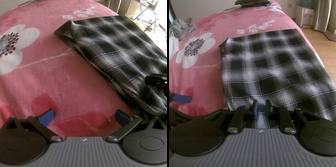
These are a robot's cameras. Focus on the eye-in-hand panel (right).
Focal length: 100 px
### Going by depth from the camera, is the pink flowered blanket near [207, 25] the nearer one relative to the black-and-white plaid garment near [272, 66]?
Nope

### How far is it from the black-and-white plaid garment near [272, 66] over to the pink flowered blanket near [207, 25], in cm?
~57.3cm

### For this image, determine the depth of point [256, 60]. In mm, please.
~227mm

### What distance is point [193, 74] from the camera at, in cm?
~27.6cm

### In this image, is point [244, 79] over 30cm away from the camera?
Nope

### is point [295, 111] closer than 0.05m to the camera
Nope

